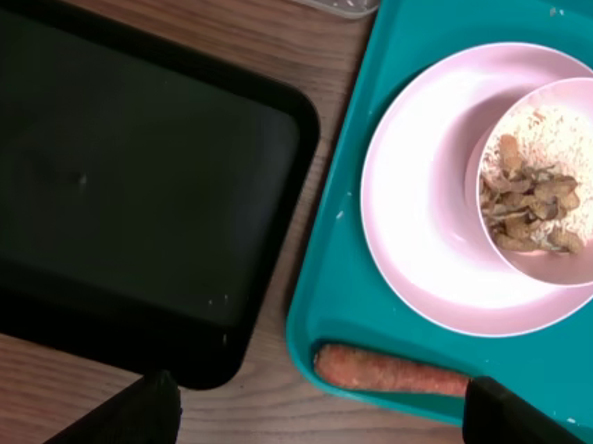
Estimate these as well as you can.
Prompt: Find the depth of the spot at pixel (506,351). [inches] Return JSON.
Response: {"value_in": 12.2}

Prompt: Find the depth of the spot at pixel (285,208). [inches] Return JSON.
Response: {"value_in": 11.7}

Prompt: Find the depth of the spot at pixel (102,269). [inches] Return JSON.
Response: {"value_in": 11.9}

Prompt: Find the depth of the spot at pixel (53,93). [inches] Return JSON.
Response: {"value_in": 11.4}

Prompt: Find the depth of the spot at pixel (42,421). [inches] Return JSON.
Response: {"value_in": 12.3}

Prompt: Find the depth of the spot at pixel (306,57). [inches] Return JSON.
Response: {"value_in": 11.5}

